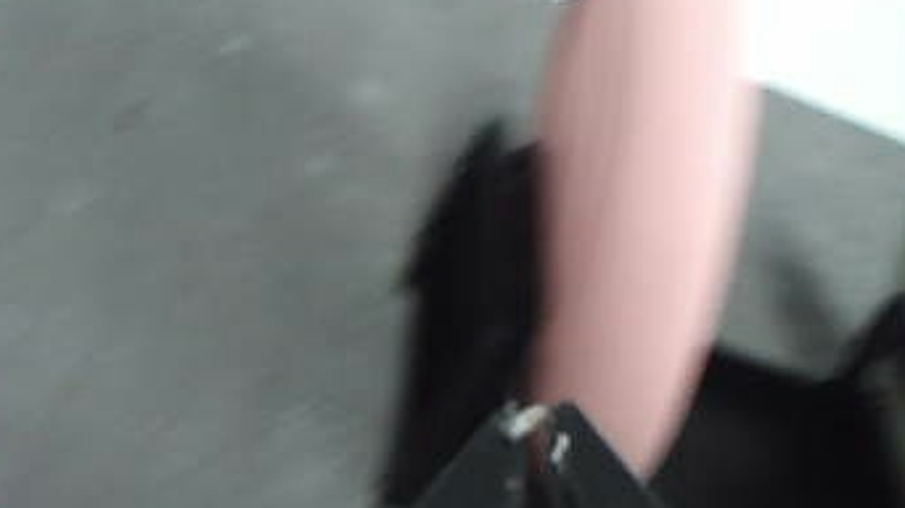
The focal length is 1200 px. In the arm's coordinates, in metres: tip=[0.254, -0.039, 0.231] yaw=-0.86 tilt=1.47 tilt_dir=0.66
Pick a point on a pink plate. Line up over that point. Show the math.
Pink plate: at (646, 170)
Going straight down, the gripper lands: below the picture
Gap right in the picture ≈ 0.047 m
Gap up in the picture ≈ 0.163 m
Picture right, in the arm's axes = (cos(yaw), sin(yaw)) = (cos(-0.86), sin(-0.86)) = (0.652, -0.758)
Picture up, in the arm's axes = (-sin(yaw), cos(yaw)) = (0.758, 0.652)
Move = gap right · picture right + gap up · picture up = 0.047 · (0.652, -0.758) + 0.163 · (0.758, 0.652) = (0.154, 0.071) m
Target = tip + move = (0.254, -0.039) + (0.154, 0.071) = (0.408, 0.032) m
Length of the move = √(0.154² + 0.071²) = 0.170 m
Lined up before the move (within 0.02 m)? 0.170 ≥ 0.02, so no
